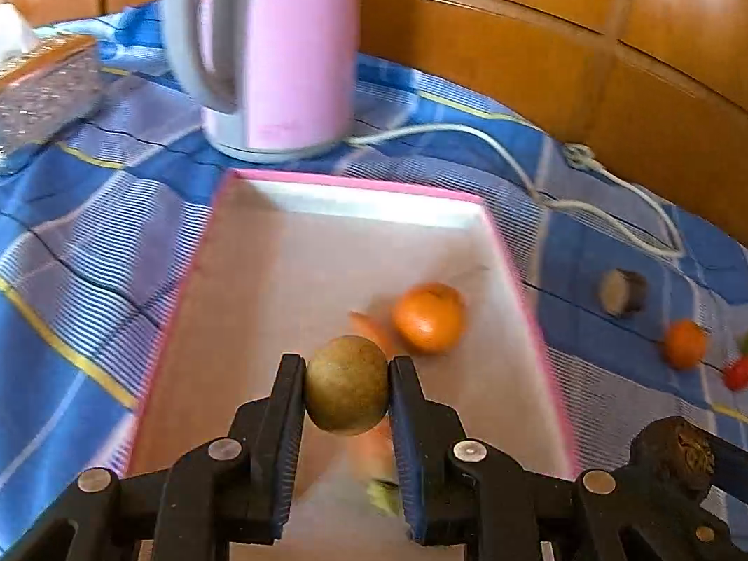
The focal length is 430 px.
Q1. What depth would a depth sensor at the camera report for the round tan fruit @ (345, 377)? Use mm. Number only.
A1. 104

Q2. Planning a pinch grasp on the round tan fruit @ (345, 377): how wide is it? Use mm. Number only.
A2. 21

